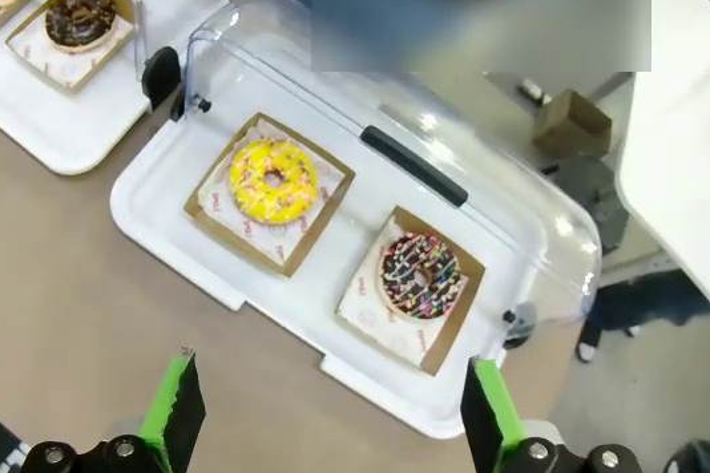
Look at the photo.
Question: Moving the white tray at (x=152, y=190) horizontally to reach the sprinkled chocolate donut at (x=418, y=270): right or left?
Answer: right

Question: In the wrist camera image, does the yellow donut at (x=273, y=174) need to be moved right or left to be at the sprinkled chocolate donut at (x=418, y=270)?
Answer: right

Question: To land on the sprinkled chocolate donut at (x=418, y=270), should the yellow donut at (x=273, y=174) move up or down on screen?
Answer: down

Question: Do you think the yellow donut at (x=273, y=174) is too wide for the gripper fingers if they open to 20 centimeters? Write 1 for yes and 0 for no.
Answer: 0

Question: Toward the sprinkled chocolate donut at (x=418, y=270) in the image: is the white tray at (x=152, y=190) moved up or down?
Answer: down

